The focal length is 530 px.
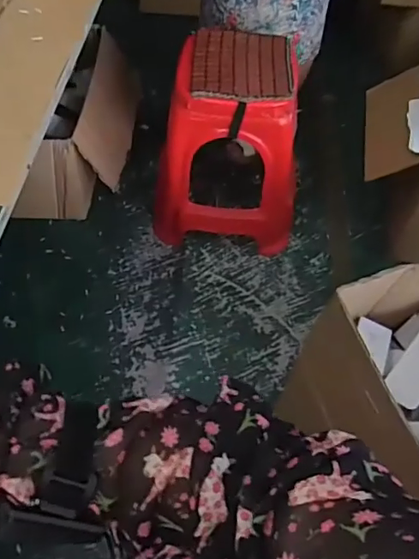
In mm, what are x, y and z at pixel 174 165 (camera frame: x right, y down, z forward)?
(-88, -284, 1294)

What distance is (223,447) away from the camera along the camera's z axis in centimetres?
34.8

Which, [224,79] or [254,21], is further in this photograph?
[254,21]

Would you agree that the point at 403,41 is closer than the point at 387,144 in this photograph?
No

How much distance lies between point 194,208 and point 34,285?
465 mm

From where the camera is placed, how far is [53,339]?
4.204 feet

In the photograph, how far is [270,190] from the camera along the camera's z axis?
4.286 ft

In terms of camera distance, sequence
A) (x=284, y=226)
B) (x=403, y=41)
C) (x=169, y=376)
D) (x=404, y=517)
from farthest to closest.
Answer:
1. (x=403, y=41)
2. (x=284, y=226)
3. (x=169, y=376)
4. (x=404, y=517)

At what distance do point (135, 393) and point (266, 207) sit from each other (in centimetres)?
55.4

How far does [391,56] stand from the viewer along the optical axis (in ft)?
6.172

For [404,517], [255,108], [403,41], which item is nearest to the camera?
[404,517]

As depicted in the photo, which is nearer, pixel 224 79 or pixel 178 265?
pixel 224 79

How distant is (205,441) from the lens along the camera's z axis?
0.354 metres

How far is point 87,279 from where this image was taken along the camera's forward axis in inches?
54.89

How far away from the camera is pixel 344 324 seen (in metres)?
0.793

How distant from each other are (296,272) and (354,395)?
665 mm

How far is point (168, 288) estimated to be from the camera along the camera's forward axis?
139.5cm

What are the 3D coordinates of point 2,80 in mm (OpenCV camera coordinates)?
(-284, -272, 689)

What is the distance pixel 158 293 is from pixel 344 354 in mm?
671

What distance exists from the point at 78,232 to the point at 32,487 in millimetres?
1205

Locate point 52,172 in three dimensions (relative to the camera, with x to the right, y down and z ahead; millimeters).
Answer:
(-392, -266, 1281)

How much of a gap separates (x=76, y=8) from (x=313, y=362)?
0.696m

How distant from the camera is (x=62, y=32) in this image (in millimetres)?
757
